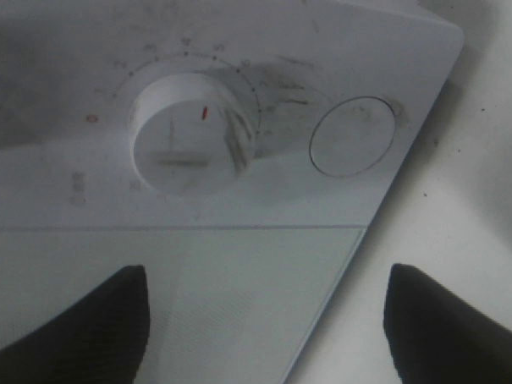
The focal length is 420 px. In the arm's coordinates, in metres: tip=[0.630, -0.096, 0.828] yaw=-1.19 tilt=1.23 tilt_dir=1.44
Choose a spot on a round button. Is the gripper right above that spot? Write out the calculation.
Round button: pixel (354, 134)
Spot straight below the gripper: (492, 284)
Offset right in the image: about -0.015 m
Offset up in the image: about 0.054 m
Image right, in the arm's axes = (cos(yaw), sin(yaw)) = (cos(-1.19), sin(-1.19)) = (0.372, -0.928)
Image up, in the arm's axes = (-sin(yaw), cos(yaw)) = (0.928, 0.372)
Move = offset right * image right + offset up * image up = -0.015 * (0.372, -0.928) + 0.054 * (0.928, 0.372) = (0.045, 0.034) m
Goal = tip + move = (0.630, -0.096) + (0.045, 0.034) = (0.675, -0.062) m
Distance to move = sqrt(0.045^2 + 0.034^2) = 0.056 m
Lined up (within 0.02 m)? 0.056 >= 0.02, so no
